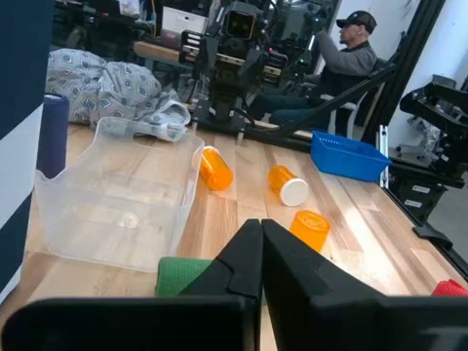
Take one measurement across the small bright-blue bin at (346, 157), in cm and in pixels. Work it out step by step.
Real size: about 16.6 cm
Edge pixels: (311, 149), (385, 167)
Apparent size = sqrt((385 - 311)^2 + (167 - 149)^2) = 76 px
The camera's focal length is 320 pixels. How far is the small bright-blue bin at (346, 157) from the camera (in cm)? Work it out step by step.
Depth = focal length * real size / apparent size = 320 * 16.6 / 76 = 69.9 cm
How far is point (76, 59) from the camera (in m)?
0.57
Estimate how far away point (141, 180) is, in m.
0.47
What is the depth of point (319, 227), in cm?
33.8
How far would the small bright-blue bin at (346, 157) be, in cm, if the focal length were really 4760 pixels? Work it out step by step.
Depth = focal length * real size / apparent size = 4760 * 16.6 / 76 = 1039.7 cm
